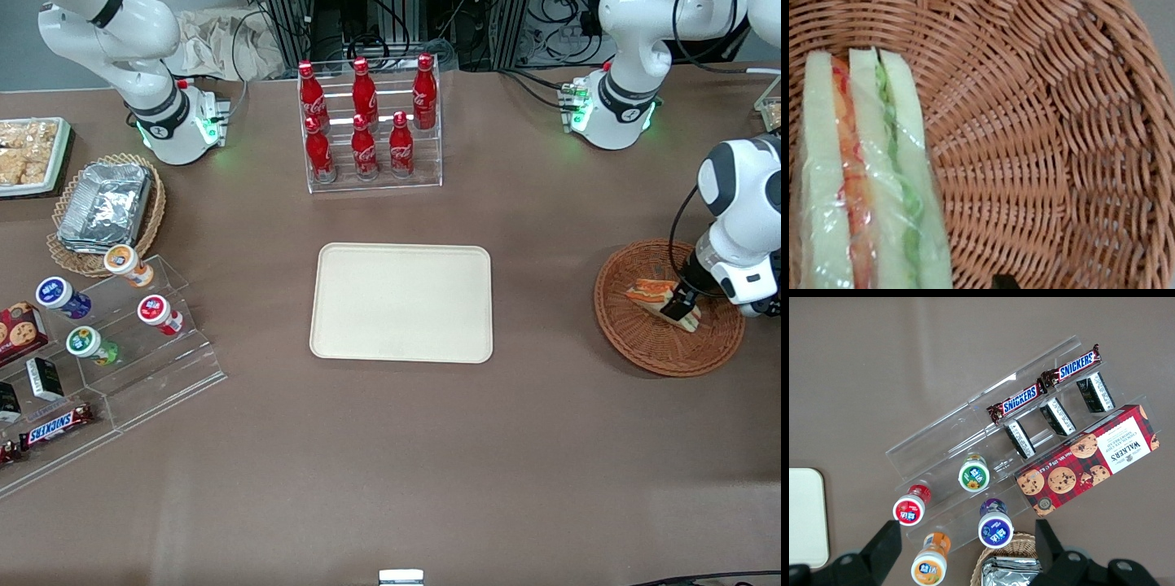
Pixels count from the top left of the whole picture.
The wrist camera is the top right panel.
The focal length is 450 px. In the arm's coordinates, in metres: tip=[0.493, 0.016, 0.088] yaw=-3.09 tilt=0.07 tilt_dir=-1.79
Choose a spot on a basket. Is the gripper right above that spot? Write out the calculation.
Basket: at (1061, 137)
Where the gripper would land: (890, 267)
Offset right in the image: about 0.087 m
Offset up in the image: about 0.041 m
Image right, in the arm's axes = (cos(yaw), sin(yaw)) = (cos(-3.09), sin(-3.09)) = (-0.999, -0.052)
Image up, in the arm's axes = (-sin(yaw), cos(yaw)) = (0.052, -0.999)
Move = offset right * image right + offset up * image up = 0.087 * (-0.999, -0.052) + 0.041 * (0.052, -0.999) = (-0.085, -0.045) m
Target = tip + move = (0.493, 0.016) + (-0.085, -0.045) = (0.408, -0.029) m
Distance to move = sqrt((-0.085)^2 + (-0.045)^2) = 0.096 m
Lined up (within 0.02 m)? 0.096 >= 0.02, so no
